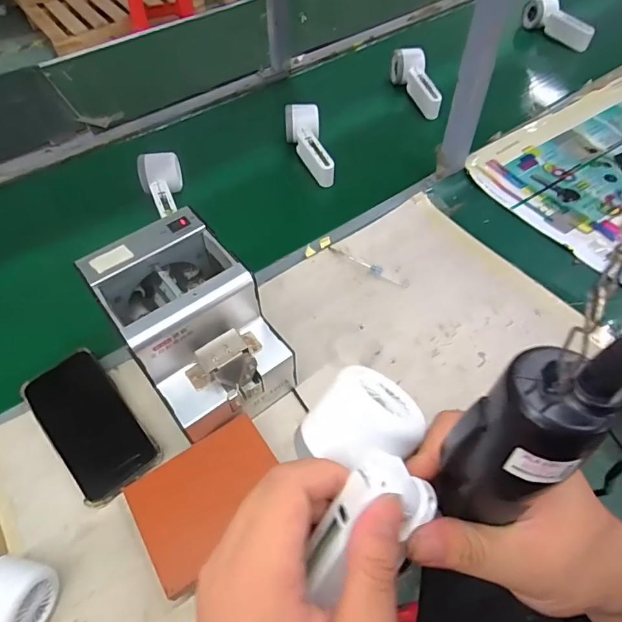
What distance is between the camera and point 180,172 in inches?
28.44

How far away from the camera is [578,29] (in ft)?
3.266

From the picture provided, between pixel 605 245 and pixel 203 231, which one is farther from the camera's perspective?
pixel 605 245

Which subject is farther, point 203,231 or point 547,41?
point 547,41

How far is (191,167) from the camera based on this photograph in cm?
74.5

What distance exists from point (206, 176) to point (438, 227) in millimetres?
387

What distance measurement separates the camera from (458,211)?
2.221 feet

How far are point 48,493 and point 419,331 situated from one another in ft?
1.419

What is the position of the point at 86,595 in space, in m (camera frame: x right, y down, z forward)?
(-0.197, 0.250, 0.395)

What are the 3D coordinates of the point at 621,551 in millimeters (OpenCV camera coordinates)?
(158, 122, 229)

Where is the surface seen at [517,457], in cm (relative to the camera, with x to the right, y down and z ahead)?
(7.4, 5.2, 16.1)

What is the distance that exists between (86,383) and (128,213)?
44.0cm

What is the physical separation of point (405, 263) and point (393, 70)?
20.61 inches

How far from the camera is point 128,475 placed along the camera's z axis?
0.453 metres

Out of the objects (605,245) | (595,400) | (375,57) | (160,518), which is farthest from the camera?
(375,57)

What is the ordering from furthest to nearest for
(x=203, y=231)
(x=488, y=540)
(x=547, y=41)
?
(x=547, y=41) > (x=203, y=231) > (x=488, y=540)

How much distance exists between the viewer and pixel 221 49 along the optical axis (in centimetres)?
123.1

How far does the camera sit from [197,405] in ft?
1.351

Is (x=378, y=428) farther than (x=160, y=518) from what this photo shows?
No

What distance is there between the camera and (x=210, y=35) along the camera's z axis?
120.4 centimetres

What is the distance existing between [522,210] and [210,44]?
3.209ft

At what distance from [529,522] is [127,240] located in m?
0.399

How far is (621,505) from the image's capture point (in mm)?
1306
